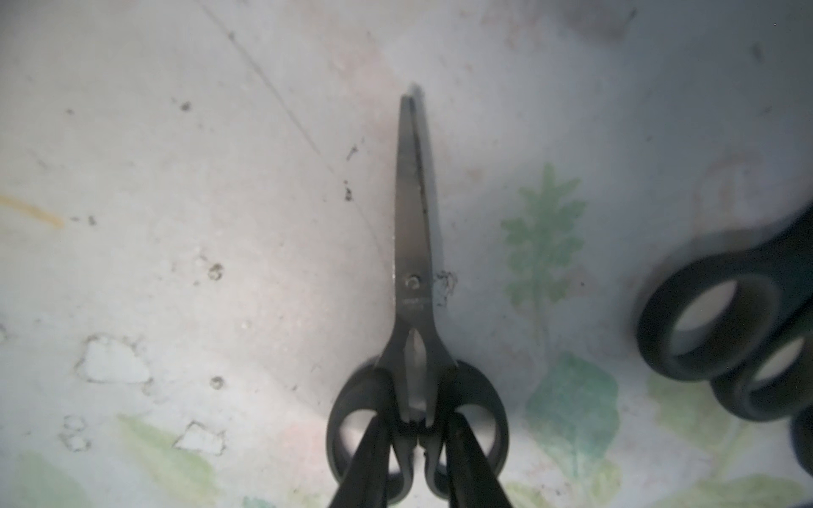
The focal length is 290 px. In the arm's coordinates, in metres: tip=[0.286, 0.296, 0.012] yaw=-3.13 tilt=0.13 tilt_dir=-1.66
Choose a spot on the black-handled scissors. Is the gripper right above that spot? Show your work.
Black-handled scissors: at (458, 385)
Going straight down, the gripper lands at: (410, 423)
Gap right in the picture ≈ 0.014 m
Gap up in the picture ≈ 0.020 m
Picture right, in the arm's axes = (cos(yaw), sin(yaw)) = (cos(-3.13), sin(-3.13)) = (-1.000, -0.012)
Picture up, in the arm's axes = (-sin(yaw), cos(yaw)) = (0.012, -1.000)
Move = gap right × picture right + gap up × picture up = 0.014 × (-1.000, -0.012) + 0.020 × (0.012, -1.000) = (-0.014, -0.020) m
Target = tip + move = (0.286, 0.296) + (-0.014, -0.020) = (0.272, 0.276) m
Distance to move = √((-0.014)² + (-0.020)²) = 0.024 m
Lined up (within 0.02 m)? 0.024 ≥ 0.02, so no
